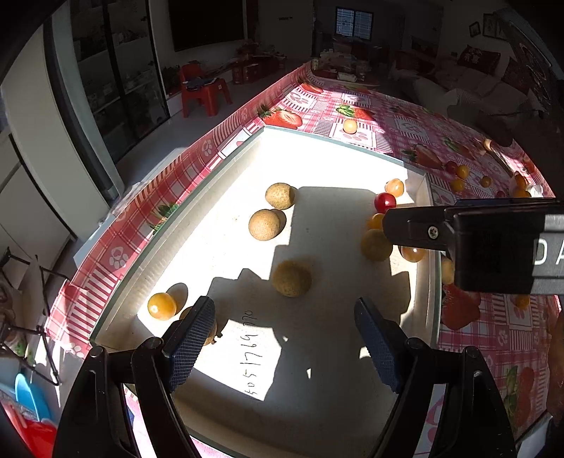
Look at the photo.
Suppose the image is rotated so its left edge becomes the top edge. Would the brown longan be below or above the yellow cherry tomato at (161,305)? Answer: below
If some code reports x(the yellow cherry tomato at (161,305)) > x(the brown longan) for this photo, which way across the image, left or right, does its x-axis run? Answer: left
